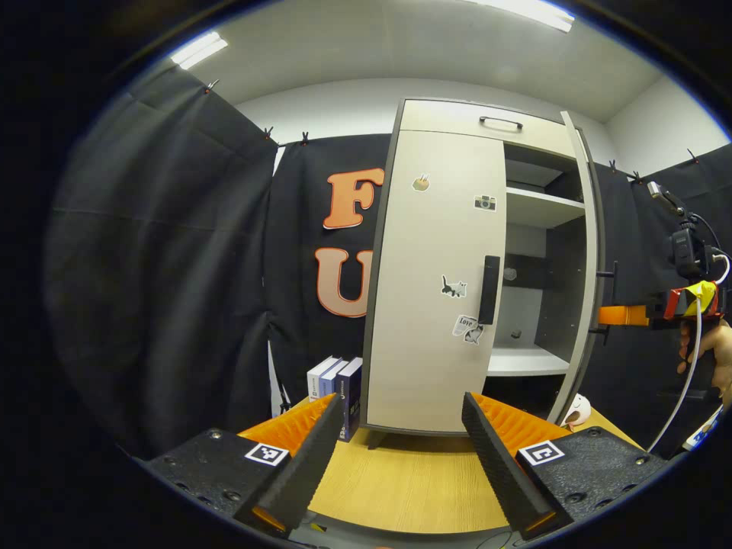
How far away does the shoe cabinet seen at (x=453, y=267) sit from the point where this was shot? 0.479 metres
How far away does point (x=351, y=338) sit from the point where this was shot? 1.121 metres
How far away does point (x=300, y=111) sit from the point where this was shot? 1.264 metres
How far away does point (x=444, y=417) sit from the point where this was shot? 0.478 metres
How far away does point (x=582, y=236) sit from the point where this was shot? 0.454 metres
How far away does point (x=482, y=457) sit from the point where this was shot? 0.078 metres
